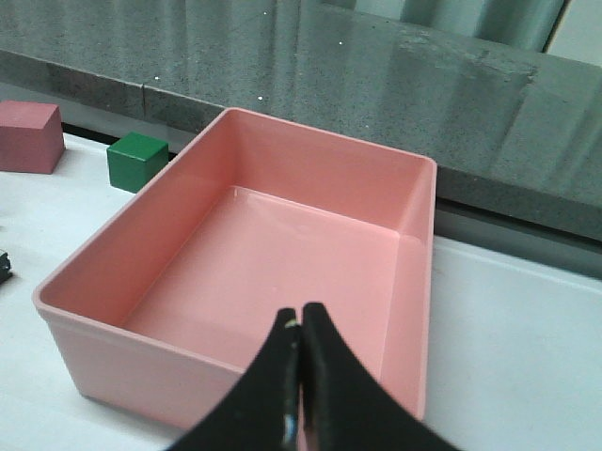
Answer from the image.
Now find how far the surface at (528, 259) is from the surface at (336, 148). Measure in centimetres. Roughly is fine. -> 26 centimetres
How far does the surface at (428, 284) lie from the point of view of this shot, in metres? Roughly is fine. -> 0.34 metres
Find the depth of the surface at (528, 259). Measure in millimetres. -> 550 millimetres
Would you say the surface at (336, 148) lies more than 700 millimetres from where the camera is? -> No
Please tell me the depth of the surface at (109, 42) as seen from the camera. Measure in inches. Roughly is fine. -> 25 inches
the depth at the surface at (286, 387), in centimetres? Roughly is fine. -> 8 centimetres
